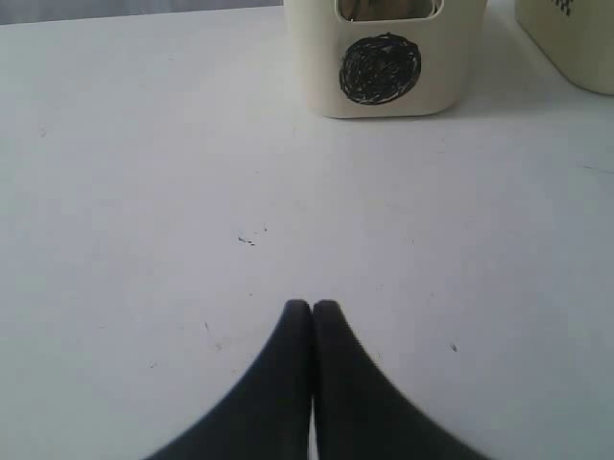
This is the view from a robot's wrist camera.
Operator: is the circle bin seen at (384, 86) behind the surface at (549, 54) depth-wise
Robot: Nope
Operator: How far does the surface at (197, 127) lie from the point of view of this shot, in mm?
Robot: 411 millimeters
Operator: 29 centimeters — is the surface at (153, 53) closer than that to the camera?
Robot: Nope
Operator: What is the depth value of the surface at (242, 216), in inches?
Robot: 12.7 inches
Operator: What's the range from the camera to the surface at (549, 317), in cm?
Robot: 24.9 centimeters
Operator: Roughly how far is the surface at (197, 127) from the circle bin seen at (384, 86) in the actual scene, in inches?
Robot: 6.4 inches
